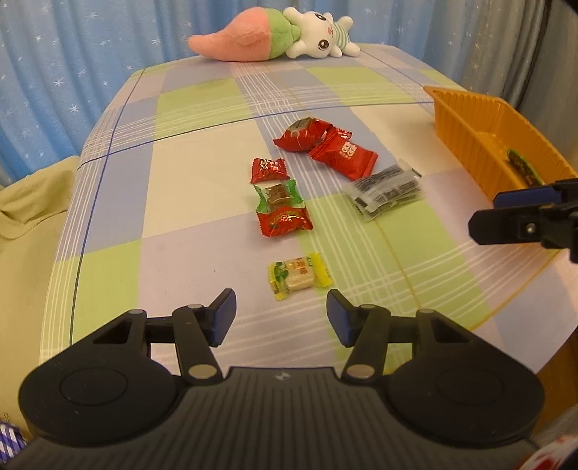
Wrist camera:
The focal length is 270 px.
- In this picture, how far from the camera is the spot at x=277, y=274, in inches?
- ~8.2 inches
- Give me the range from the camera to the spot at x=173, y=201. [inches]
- ~10.5 inches
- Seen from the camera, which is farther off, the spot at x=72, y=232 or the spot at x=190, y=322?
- the spot at x=72, y=232
